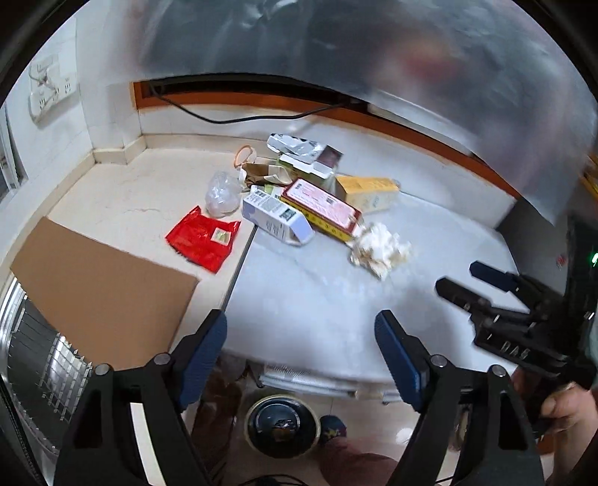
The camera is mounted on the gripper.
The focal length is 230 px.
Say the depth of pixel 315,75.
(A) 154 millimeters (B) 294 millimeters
B
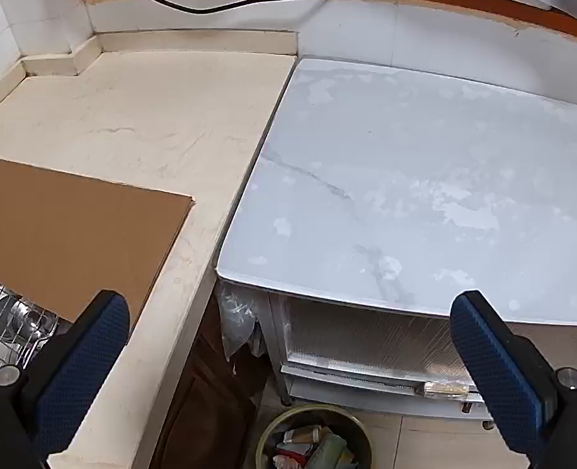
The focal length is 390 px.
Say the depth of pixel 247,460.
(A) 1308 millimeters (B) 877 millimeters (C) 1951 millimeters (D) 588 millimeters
B
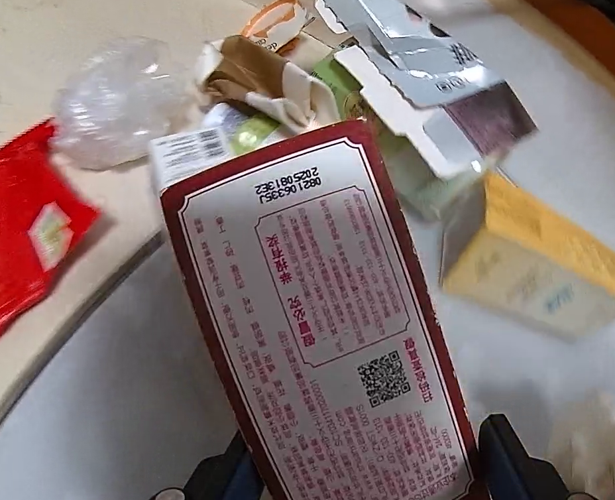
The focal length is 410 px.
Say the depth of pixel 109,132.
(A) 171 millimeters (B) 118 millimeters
A
